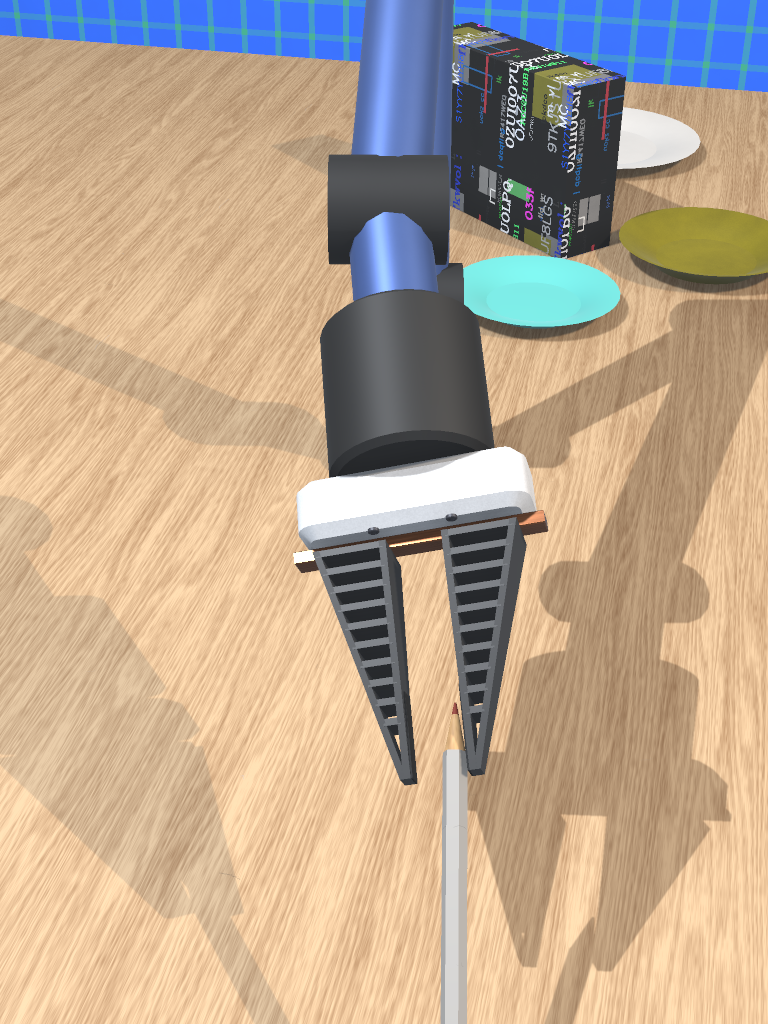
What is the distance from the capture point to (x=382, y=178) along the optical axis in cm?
68.1

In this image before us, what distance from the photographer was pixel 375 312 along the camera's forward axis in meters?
0.637

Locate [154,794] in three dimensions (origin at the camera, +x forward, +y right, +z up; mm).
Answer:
(720, -114, -140)

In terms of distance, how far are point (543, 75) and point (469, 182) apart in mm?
152

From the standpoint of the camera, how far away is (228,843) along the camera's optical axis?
693 mm

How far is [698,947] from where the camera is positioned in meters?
0.643

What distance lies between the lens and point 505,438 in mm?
1017

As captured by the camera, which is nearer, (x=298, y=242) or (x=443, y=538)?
(x=443, y=538)

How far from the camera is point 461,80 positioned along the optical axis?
1.312m

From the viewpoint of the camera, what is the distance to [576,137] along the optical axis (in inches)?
48.11

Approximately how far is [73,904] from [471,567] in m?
0.244

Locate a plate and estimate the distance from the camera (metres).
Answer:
(538,291), 1.215 metres

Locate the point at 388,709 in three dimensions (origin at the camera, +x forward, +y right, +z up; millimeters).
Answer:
(596, 2, -81)

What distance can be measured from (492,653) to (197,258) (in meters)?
0.772

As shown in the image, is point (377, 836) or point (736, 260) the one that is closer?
point (377, 836)

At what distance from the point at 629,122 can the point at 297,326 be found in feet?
1.944

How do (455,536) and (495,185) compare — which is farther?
(495,185)

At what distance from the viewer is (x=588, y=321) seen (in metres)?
1.176
